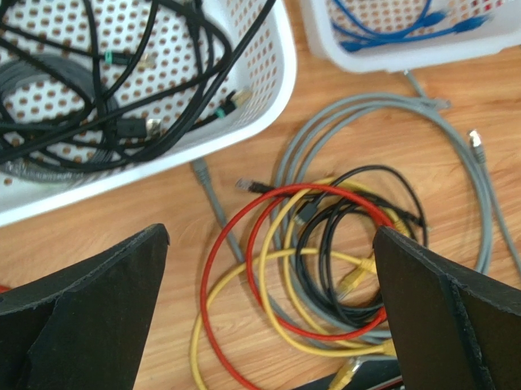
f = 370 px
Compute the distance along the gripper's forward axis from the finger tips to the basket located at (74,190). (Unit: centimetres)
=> Approximately 8.7 cm
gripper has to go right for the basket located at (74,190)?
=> No
